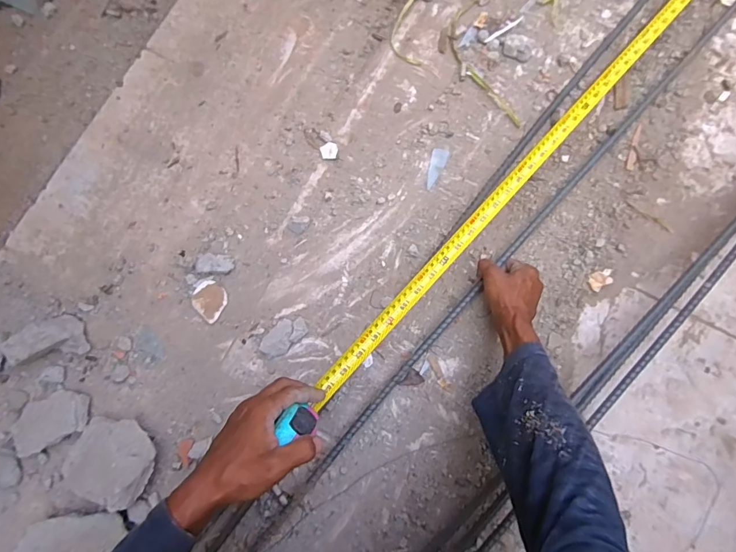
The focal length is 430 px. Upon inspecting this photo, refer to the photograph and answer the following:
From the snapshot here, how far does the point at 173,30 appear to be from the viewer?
0.73 m

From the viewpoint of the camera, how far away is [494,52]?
729 millimetres

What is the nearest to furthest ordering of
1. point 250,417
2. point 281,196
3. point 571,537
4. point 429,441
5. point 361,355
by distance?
point 571,537
point 250,417
point 361,355
point 429,441
point 281,196

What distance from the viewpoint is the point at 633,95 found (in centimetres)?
71.3

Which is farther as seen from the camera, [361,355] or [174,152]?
[174,152]

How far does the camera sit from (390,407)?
0.62m

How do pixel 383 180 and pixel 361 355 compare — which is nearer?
pixel 361 355

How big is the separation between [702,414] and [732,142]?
433 mm

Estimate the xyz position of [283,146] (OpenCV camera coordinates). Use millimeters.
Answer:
(-139, -211, 699)

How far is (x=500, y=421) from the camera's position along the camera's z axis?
0.47 m

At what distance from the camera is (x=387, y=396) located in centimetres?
62.0

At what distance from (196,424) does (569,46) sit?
2.778 feet

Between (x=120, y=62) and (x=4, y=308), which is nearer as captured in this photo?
(x=4, y=308)

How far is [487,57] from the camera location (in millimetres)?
729

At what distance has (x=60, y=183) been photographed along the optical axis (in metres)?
0.69

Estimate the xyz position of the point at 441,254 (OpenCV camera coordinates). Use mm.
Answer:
(87, -26, 522)

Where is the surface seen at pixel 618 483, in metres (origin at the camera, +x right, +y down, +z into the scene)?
(0.348, 0.288, 0.609)

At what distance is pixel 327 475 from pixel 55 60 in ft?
2.69

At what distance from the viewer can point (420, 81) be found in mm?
722

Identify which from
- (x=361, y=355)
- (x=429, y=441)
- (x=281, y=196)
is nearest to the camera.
(x=361, y=355)

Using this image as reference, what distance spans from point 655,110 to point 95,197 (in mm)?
908

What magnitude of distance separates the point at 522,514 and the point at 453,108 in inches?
22.96

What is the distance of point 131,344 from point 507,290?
0.54 metres
